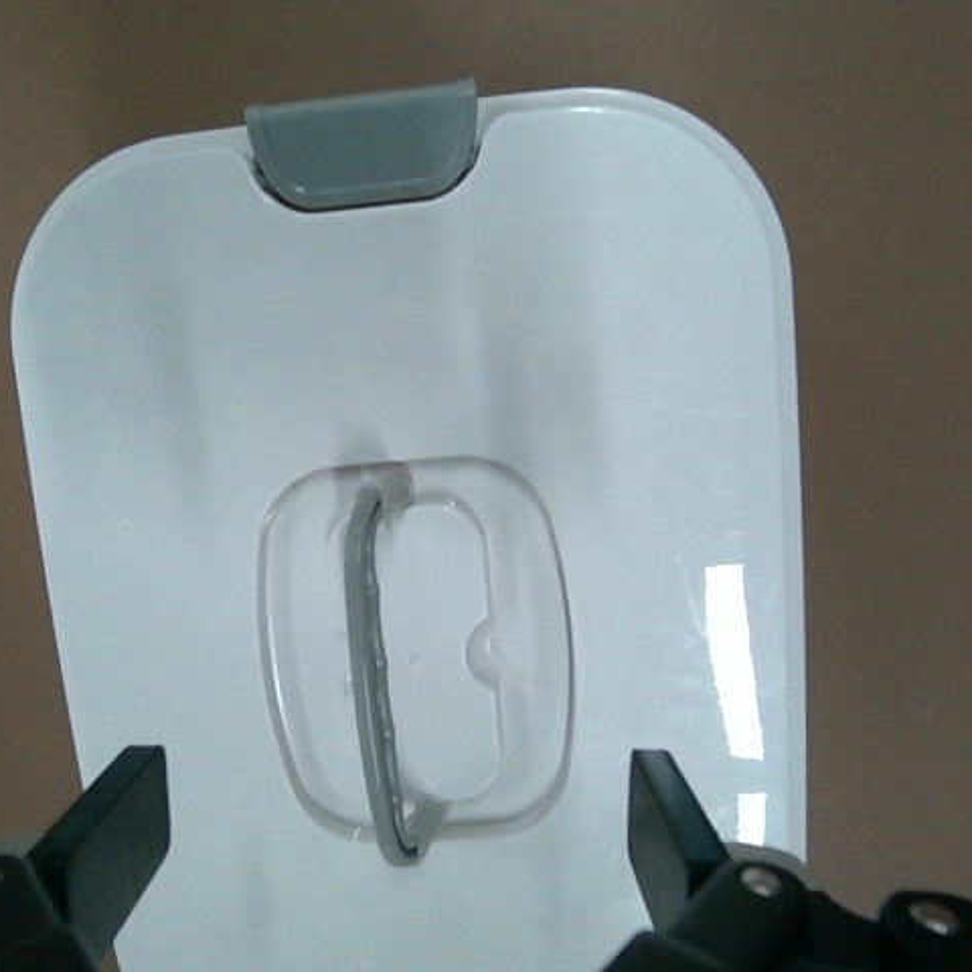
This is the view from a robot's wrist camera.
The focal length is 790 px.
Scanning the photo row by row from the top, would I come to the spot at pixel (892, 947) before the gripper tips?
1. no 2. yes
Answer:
1.
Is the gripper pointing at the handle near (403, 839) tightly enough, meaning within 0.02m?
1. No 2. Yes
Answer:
1.
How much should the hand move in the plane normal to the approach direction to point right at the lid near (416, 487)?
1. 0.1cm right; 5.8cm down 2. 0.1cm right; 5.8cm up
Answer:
2.
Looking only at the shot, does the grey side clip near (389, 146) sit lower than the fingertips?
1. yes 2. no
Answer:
2.
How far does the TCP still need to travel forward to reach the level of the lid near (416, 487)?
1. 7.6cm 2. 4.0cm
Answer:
1.
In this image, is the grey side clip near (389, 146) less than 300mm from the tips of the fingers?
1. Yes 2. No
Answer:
1.
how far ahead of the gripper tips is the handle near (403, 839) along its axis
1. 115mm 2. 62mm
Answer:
2.
